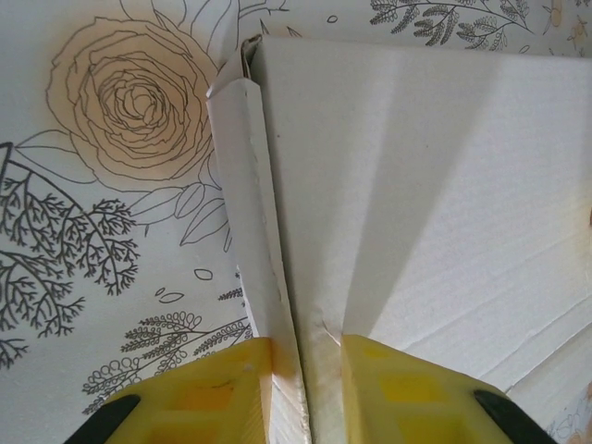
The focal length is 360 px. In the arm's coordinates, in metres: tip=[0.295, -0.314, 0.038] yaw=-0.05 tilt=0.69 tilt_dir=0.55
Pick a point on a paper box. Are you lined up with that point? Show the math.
Paper box: at (412, 182)
Where the gripper would land if it went straight down: (303, 352)
Offset right in the image ≈ 0.042 m
Offset up in the image ≈ 0.044 m
Image right, in the arm's axes = (cos(yaw), sin(yaw)) = (cos(-0.05), sin(-0.05)) = (0.999, -0.050)
Image up, in the arm's axes = (-sin(yaw), cos(yaw)) = (0.050, 0.999)
Move = offset right × image right + offset up × image up = 0.042 × (0.999, -0.050) + 0.044 × (0.050, 0.999) = (0.044, 0.042) m
New position = tip + move = (0.295, -0.314) + (0.044, 0.042) = (0.339, -0.272) m
Length of the move = √(0.044² + 0.042²) = 0.061 m
Lined up (within 0.02 m)? 0.061 ≥ 0.02, so no
